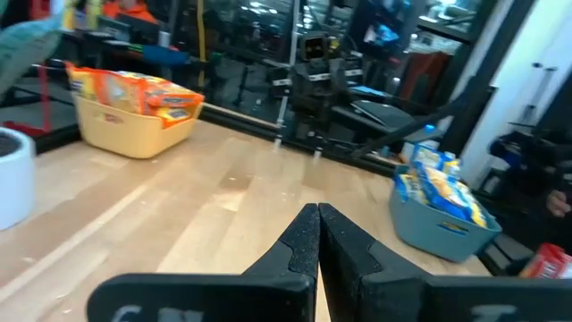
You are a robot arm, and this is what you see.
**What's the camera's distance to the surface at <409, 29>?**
132.8 cm

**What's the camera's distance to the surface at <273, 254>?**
6.7 cm

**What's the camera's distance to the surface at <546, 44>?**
269.0 cm

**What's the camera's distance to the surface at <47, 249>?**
26.8 cm

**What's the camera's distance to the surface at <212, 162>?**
54.3 cm

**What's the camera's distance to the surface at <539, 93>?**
276.9 cm

